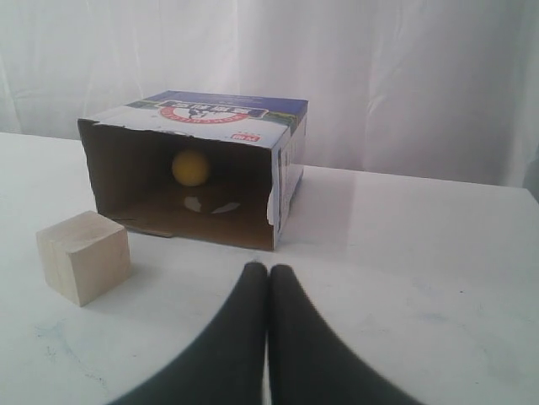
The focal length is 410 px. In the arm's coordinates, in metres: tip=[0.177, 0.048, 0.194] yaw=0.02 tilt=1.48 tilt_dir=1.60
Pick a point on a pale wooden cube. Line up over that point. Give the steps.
Pale wooden cube: at (85, 256)
Where the gripper would land: below the picture
Error right in the picture ≈ -0.175 m
Error up in the picture ≈ 0.235 m
Picture right, in the arm's axes = (cos(yaw), sin(yaw)) = (cos(0.02), sin(0.02)) = (1.000, 0.020)
Picture up, in the arm's axes = (-sin(yaw), cos(yaw)) = (-0.020, 1.000)
Move = error right · picture right + error up · picture up = -0.175 · (1.000, 0.020) + 0.235 · (-0.020, 1.000) = (-0.180, 0.231) m
Target = tip + move = (0.177, 0.048) + (-0.180, 0.231) = (-0.003, 0.279) m
Length of the move = √((-0.180)² + 0.231²) = 0.293 m
Already lined up (within 0.02 m)? 0.293 ≥ 0.02, so no
